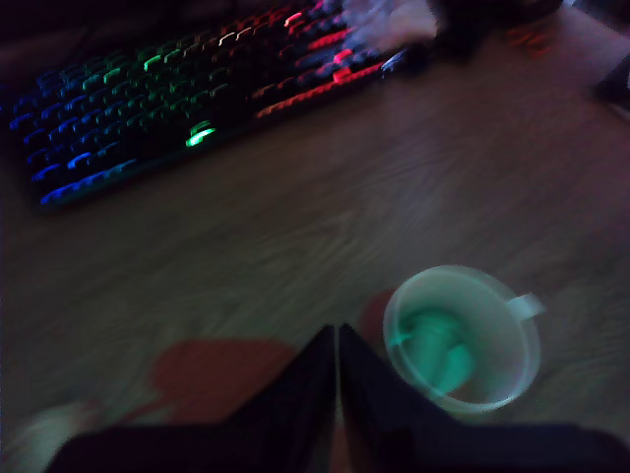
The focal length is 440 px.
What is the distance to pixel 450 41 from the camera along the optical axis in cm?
52.2

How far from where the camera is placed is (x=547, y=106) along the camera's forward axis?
1.634ft

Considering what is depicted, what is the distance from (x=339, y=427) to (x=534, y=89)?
0.440m

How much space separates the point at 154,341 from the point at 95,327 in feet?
0.137

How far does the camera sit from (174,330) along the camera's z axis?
1.035ft

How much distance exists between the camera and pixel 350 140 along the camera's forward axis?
0.440 m

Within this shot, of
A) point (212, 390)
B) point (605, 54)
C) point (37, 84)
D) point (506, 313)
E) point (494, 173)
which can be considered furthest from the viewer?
point (605, 54)

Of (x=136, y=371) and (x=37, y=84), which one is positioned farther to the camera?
(x=37, y=84)

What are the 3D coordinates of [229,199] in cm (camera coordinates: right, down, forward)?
(-7.6, -3.6, 38.5)

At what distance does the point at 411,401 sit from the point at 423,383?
0.166 m

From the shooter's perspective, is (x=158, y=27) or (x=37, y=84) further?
(x=158, y=27)

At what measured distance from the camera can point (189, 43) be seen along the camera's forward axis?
42.9 centimetres

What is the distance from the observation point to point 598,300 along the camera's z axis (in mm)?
362

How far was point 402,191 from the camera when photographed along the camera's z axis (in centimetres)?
40.9

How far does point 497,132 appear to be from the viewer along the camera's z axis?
0.467 meters

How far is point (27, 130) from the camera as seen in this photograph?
355 mm

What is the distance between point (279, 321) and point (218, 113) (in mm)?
196

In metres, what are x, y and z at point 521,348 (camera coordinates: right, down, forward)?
(0.115, 0.061, 0.252)

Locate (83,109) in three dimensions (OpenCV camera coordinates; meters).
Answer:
(-0.195, -0.109, 0.371)

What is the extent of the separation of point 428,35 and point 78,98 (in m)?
0.361

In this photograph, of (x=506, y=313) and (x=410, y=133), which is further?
(x=410, y=133)

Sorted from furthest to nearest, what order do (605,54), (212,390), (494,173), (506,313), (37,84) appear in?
(605,54) > (494,173) > (37,84) > (212,390) > (506,313)

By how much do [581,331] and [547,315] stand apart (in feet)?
0.086
